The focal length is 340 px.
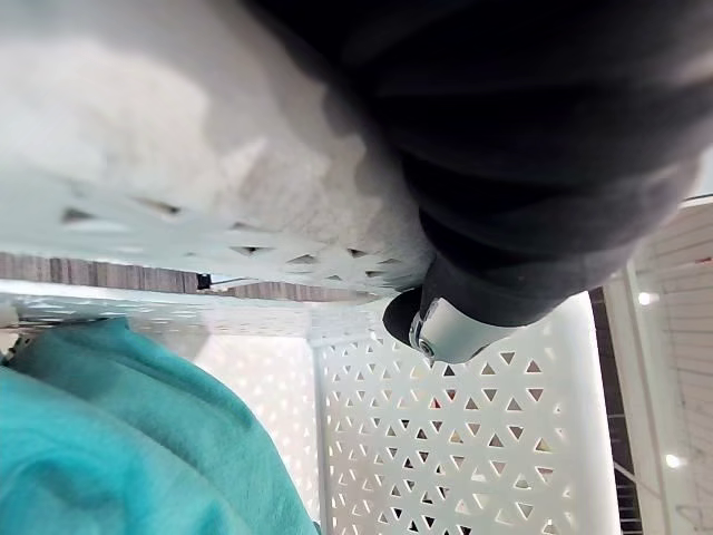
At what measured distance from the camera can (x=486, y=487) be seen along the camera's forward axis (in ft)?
0.568

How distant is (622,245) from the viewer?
57 millimetres

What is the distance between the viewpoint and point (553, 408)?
0.157 metres

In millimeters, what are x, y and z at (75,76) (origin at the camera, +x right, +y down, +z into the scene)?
(-33, -23, 38)

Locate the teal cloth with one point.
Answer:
(110,440)

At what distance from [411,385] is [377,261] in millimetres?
142

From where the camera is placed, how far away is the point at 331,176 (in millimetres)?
61

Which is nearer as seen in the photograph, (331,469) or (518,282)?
(518,282)

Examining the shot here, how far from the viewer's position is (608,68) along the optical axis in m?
0.037

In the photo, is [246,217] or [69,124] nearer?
[69,124]

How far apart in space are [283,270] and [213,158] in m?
0.040

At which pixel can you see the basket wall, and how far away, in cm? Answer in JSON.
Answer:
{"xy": [501, 428], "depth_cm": 16.9}

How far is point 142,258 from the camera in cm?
7.1

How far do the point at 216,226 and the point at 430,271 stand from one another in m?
0.054

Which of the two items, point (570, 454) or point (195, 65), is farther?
point (570, 454)

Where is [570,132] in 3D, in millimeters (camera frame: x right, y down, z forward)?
(25, -18, 42)

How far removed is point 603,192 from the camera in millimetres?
47

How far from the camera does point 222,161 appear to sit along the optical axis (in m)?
0.052

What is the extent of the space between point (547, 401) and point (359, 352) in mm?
125
